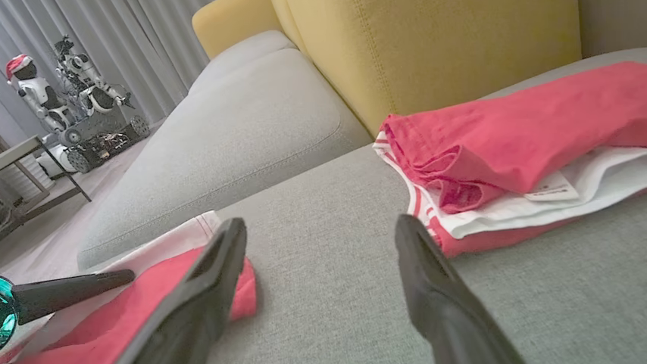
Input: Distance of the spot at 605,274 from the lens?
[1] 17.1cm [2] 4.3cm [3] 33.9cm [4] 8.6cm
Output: [1]
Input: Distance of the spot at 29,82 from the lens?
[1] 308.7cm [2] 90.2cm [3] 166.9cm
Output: [1]
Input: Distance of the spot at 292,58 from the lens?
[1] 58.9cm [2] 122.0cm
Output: [2]
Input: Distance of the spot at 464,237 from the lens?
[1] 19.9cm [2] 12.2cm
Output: [1]
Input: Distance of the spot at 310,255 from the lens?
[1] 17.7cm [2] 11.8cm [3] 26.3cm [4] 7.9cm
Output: [3]
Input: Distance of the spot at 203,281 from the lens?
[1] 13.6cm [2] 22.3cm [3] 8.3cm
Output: [3]
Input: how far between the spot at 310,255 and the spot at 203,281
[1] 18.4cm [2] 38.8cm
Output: [1]
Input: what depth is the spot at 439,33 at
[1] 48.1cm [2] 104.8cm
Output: [1]
